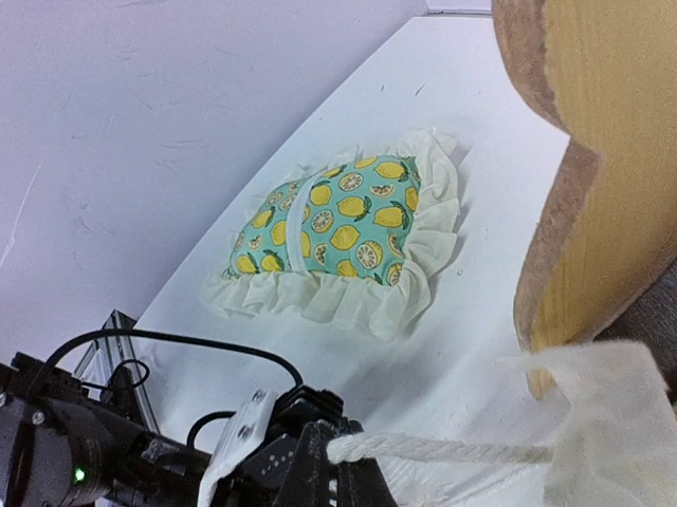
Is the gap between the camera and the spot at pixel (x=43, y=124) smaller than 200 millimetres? no
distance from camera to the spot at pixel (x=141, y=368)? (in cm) 42.8 centimetres
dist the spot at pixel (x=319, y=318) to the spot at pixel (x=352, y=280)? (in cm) 3.8 centimetres
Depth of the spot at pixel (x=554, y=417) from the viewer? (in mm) 183 millimetres
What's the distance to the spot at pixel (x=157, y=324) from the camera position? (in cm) 46.0 centimetres
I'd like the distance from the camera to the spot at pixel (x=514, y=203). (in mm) 273 millimetres
